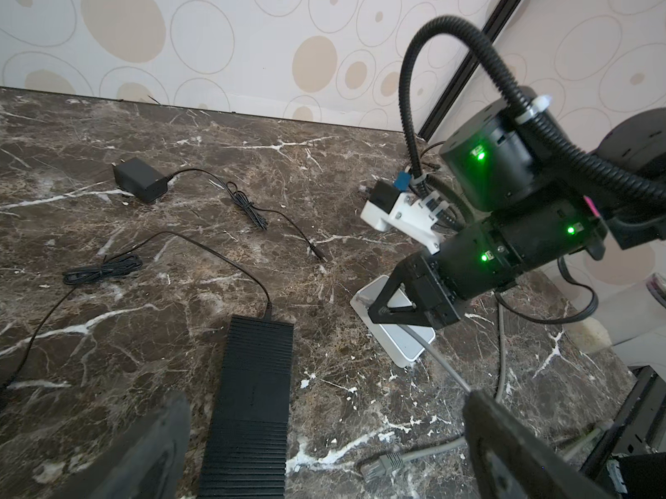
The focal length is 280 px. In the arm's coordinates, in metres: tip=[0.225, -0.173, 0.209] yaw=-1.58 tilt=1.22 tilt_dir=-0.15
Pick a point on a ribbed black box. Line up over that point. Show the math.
Ribbed black box: at (247, 440)
Going straight down, the gripper lands at: (240, 473)
Error right in the image ≈ 0.002 m
Error up in the image ≈ 0.021 m
Image right, in the arm's axes = (cos(yaw), sin(yaw)) = (cos(-1.58), sin(-1.58)) = (-0.009, -1.000)
Image up, in the arm's axes = (-sin(yaw), cos(yaw)) = (1.000, -0.009)
Move = error right * image right + error up * image up = 0.002 * (-0.009, -1.000) + 0.021 * (1.000, -0.009) = (0.021, -0.002) m
Target = tip + move = (0.225, -0.173) + (0.021, -0.002) = (0.246, -0.175) m
Distance to move = sqrt(0.021^2 + (-0.002)^2) = 0.021 m
Lined up to begin with (within 0.02 m)? 0.021 >= 0.02, so no
